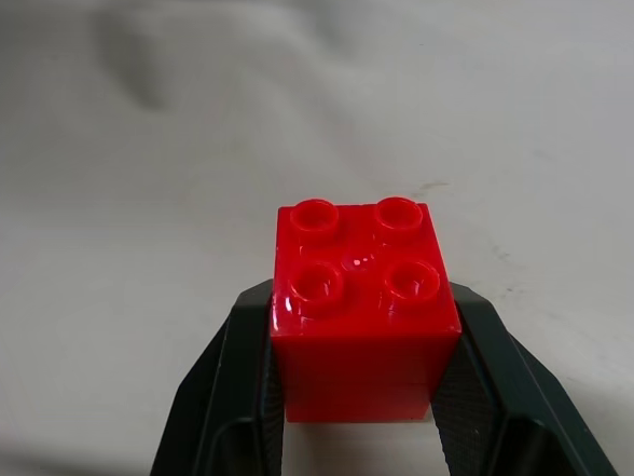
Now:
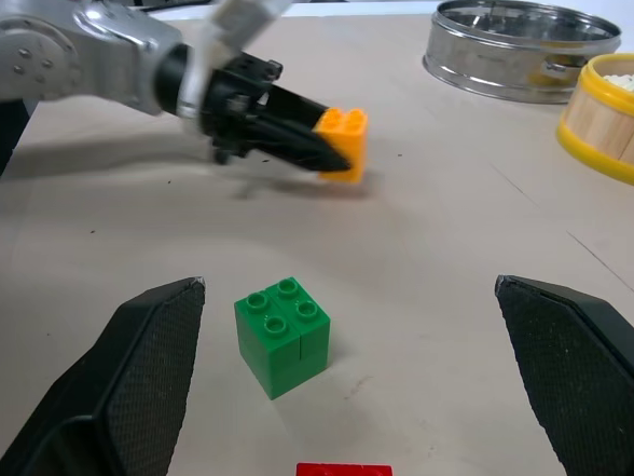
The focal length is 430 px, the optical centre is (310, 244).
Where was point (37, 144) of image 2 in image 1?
out of view
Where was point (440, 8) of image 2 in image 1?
out of view
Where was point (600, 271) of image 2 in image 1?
out of view
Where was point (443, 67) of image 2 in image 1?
out of view
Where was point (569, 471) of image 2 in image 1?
on the gripper
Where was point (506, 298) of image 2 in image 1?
on the gripper
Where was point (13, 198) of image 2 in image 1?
out of view
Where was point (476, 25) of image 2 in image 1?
out of view
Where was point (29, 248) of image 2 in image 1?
out of view
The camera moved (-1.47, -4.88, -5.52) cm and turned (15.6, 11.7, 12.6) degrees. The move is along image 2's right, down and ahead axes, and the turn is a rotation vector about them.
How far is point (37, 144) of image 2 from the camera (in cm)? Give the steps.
In image 1: out of view, so can't triangulate
Estimated depth ≈ 34.9 cm
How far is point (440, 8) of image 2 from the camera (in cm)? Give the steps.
In image 1: out of view, so can't triangulate
Estimated depth ≈ 54.7 cm
